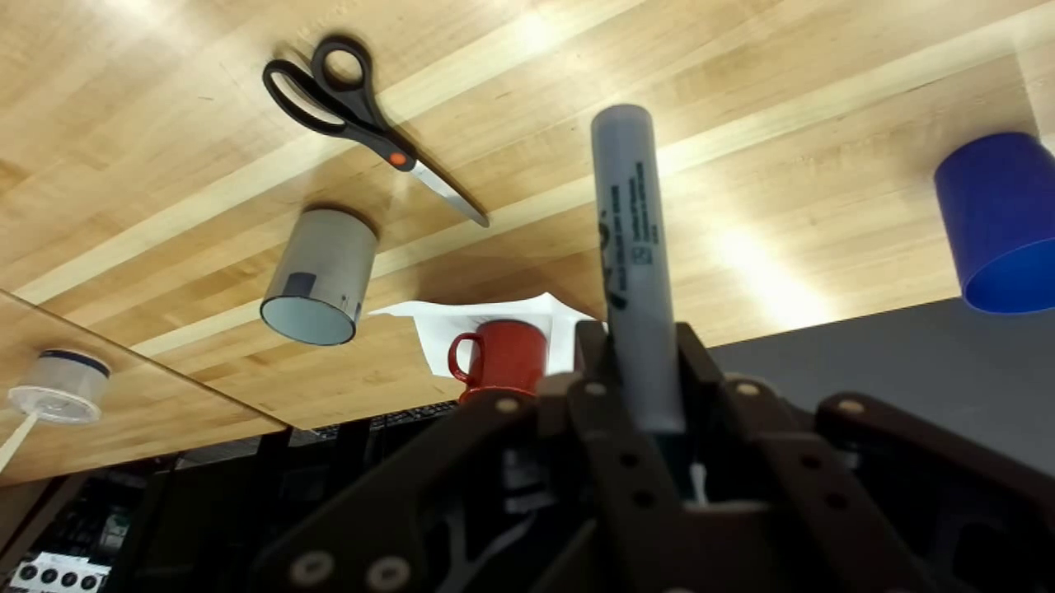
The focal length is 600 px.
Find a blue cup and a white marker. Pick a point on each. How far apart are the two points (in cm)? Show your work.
Blue cup: at (993, 205), depth ≈ 36.6 cm
White marker: at (632, 238), depth ≈ 15.6 cm
Gap in the image plane ≈ 25.8 cm
Depth gap = 36.6 - 15.6 = 21.0 cm
Straight-line distance = √(gap in the image plane² + depth gap²) = √(25.8² + 21.0²) = 33.3 cm
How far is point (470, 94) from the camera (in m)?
0.396
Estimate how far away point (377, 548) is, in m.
0.084
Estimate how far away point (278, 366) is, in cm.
76.6
